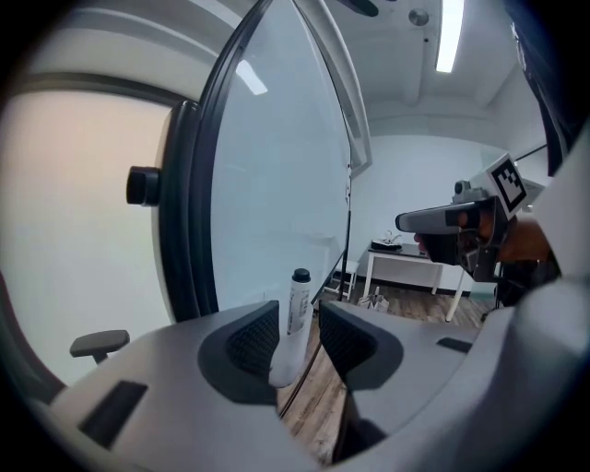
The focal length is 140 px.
How far away does the surface at <399, 206> sit from the point where this was shot?
1.85 m

Would you say the surface at <202, 293> is behind the surface at <380, 219>, depth-wise, from the camera's view? True or false?
False

How far apart are the surface at <399, 206> and the surface at <380, 219> in real space, point to point?
0.37 m

Estimate how far from the lens the surface at <360, 171> is.
2.11 m

So how far away from us is the surface at <351, 141> in this picture?
1.45 m

